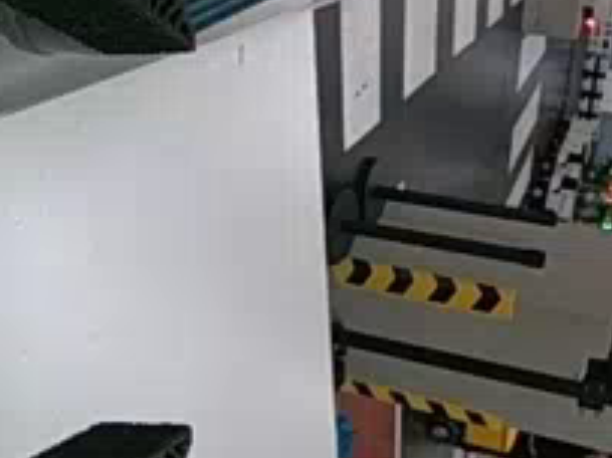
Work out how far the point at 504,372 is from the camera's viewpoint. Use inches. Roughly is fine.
About 71 in
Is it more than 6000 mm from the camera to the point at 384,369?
Nope
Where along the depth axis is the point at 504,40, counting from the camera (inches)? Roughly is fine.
About 218 in
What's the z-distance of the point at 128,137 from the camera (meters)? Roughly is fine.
About 0.49 m
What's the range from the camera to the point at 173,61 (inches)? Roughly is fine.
About 20 in
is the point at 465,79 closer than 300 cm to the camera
Nope
